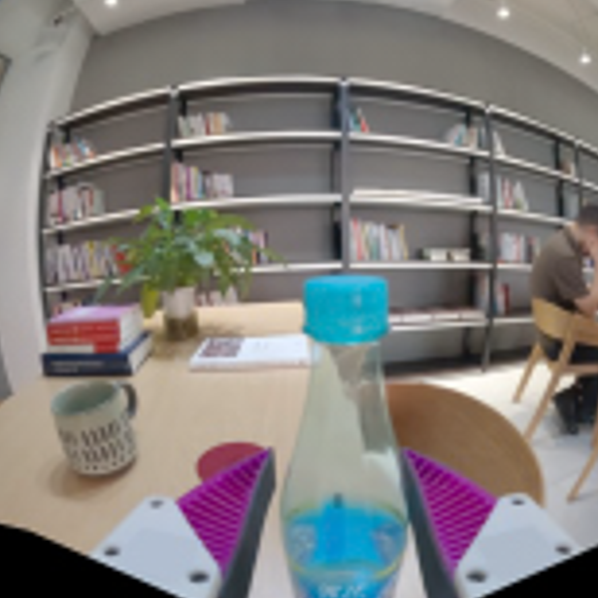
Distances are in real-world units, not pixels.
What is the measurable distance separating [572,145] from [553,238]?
202.2 cm

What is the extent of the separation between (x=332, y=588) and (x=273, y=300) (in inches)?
87.43

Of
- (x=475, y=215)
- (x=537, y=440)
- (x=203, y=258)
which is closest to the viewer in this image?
(x=203, y=258)

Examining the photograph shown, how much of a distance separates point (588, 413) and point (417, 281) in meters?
1.55

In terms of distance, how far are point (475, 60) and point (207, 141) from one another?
2.34 meters

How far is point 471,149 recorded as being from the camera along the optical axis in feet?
6.50

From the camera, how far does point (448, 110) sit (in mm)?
2157

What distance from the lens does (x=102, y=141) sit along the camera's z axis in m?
2.03

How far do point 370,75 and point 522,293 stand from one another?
7.221 ft

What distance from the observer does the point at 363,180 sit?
221.8 centimetres

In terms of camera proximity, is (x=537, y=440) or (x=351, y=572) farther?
(x=537, y=440)

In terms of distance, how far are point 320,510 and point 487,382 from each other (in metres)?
2.44

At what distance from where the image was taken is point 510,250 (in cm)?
225.5

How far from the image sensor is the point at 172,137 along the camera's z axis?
1881mm

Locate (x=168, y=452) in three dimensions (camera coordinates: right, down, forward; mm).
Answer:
(-168, 187, 372)

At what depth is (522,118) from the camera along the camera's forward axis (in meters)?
1.92

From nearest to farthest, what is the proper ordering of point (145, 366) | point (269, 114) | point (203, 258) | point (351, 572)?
1. point (351, 572)
2. point (145, 366)
3. point (203, 258)
4. point (269, 114)

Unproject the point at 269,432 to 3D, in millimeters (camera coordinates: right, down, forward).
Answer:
(-41, 174, 421)

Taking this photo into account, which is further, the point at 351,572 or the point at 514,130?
the point at 514,130

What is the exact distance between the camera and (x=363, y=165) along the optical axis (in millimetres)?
2199

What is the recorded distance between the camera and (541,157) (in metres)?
2.26

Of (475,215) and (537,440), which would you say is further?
(475,215)

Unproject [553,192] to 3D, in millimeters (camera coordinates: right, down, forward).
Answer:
(2274, -1035, 2329)
